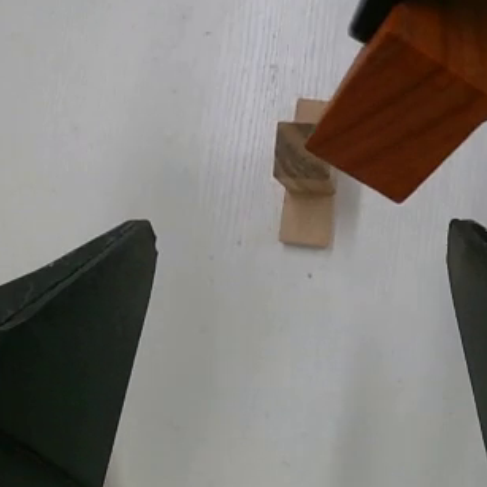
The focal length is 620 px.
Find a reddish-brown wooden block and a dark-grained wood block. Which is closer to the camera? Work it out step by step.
Reddish-brown wooden block: at (427, 80), depth ≈ 13.6 cm
Dark-grained wood block: at (306, 175), depth ≈ 35.5 cm
Comparison: 13.6 < 35.5
Answer: reddish-brown wooden block
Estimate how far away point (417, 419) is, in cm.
36.5
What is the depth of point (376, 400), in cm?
36.8
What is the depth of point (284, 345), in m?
0.378
